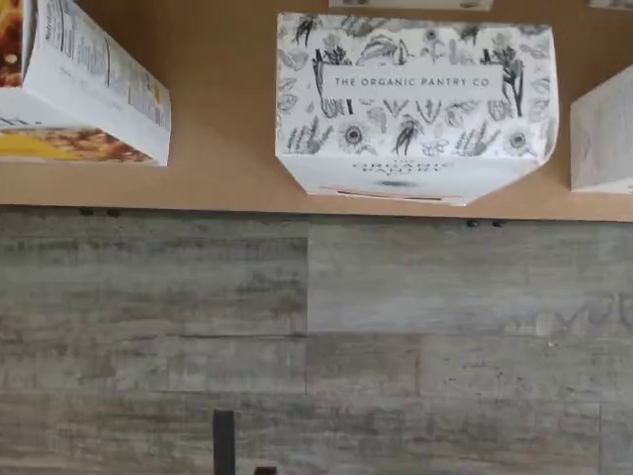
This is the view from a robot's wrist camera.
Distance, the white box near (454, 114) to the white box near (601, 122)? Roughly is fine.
Approx. 173 millimeters
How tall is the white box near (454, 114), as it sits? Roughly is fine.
Approx. 191 millimeters
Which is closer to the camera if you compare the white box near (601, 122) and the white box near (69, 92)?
The white box near (69, 92)
